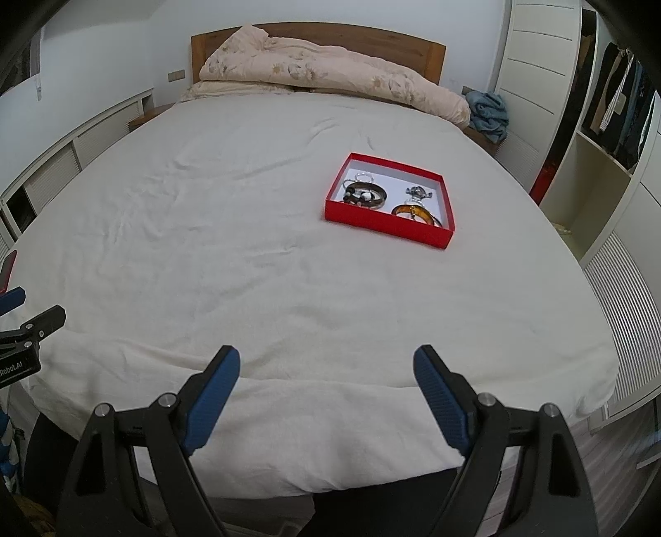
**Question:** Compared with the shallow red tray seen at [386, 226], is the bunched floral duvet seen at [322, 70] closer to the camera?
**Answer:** no

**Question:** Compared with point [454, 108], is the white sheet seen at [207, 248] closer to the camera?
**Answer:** yes

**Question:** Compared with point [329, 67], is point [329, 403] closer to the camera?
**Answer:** yes

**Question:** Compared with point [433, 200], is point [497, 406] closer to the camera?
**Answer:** yes

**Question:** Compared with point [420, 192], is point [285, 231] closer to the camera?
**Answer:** yes

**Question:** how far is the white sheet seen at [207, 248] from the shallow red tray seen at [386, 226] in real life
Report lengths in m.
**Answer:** 0.253 metres

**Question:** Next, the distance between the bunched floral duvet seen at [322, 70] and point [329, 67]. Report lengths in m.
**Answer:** 0.039 metres

